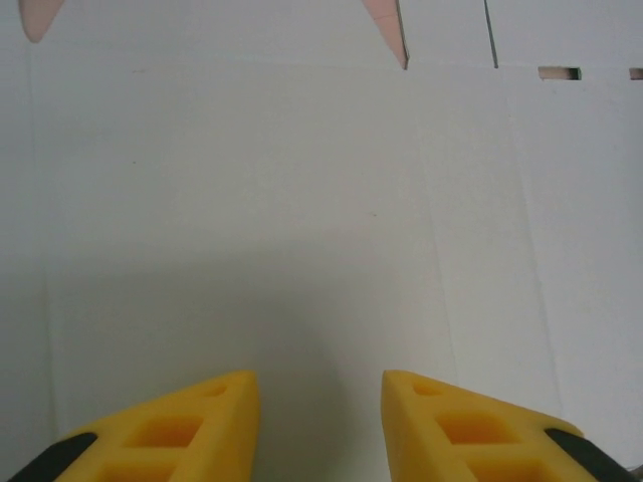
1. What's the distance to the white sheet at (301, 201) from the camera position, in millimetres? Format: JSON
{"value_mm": 108}
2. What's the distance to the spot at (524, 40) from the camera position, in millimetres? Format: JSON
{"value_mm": 148}
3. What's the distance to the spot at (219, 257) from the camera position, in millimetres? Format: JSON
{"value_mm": 98}
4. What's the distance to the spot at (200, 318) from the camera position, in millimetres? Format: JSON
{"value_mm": 95}
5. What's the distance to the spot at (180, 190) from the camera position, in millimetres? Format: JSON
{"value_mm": 97}
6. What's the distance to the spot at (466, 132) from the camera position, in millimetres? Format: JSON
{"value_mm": 132}
